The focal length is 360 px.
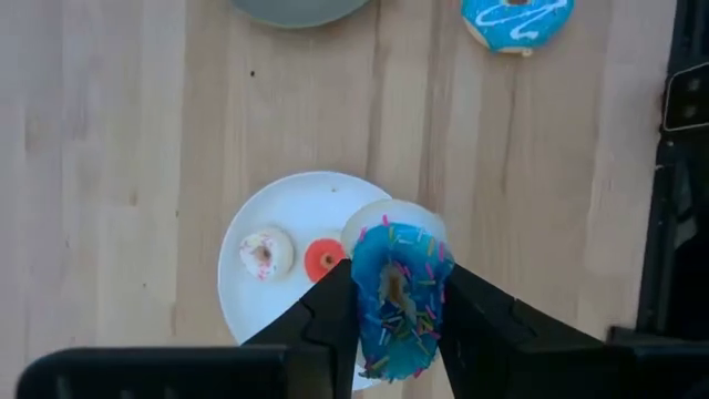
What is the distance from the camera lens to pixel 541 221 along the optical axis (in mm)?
301

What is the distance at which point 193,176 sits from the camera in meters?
0.353

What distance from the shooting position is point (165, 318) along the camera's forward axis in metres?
0.370

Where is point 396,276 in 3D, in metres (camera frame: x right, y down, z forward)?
(0.010, 0.018, 0.089)

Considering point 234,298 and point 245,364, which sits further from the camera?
point 234,298

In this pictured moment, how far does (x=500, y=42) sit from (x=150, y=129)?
333 millimetres

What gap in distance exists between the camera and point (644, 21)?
0.910 ft

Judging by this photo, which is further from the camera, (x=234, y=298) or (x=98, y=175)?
(x=98, y=175)

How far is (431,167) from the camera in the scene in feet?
1.028

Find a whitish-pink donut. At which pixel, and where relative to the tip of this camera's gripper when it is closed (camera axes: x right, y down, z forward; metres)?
[266, 254], offset (-0.092, 0.027, 0.216)

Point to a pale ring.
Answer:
(399, 216)

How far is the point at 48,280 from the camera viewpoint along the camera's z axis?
1.289ft

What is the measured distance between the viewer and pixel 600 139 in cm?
28.9

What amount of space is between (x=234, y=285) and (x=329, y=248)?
98mm

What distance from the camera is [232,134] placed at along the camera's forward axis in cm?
34.3

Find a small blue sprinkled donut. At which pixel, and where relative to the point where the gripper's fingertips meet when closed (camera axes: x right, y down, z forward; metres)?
(397, 299), offset (0.000, 0.005, -0.020)

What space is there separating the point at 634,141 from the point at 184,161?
400 millimetres

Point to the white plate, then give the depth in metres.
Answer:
(266, 211), 0.326 metres

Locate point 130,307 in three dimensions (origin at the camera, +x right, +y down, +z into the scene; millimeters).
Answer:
(-241, 111, 377)

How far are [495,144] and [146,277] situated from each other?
0.366 meters

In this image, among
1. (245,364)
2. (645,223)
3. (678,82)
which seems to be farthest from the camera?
(645,223)
